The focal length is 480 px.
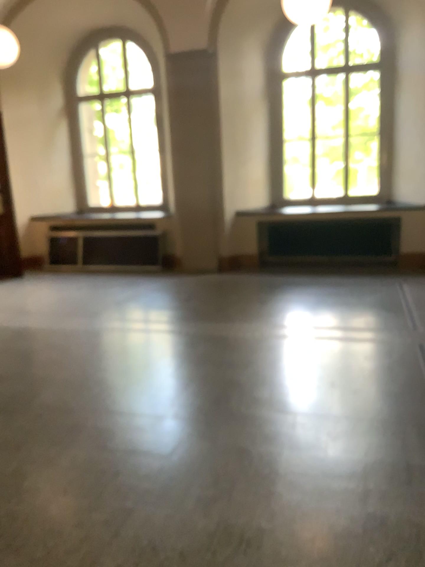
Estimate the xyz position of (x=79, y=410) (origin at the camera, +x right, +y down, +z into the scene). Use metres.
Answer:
(-0.85, 0.86, 3.12)

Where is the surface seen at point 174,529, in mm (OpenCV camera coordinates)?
(-152, 1042, 2002)

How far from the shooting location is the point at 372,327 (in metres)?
4.37

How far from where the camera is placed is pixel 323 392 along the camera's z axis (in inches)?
126

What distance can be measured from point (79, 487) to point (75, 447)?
378 millimetres

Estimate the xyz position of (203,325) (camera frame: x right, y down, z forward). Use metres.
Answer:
(-0.08, 0.47, 4.73)

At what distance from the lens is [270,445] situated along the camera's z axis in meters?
2.60

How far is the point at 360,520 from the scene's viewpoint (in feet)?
6.59

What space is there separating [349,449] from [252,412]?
657 millimetres

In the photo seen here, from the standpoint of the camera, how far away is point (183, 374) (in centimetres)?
362

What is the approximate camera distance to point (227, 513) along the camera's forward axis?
6.84 feet

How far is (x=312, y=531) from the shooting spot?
196cm

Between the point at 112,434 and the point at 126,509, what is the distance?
0.69m

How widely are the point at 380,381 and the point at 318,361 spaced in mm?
524

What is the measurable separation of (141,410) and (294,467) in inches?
43.4

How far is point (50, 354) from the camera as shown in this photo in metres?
4.16

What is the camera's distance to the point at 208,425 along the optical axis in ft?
9.34
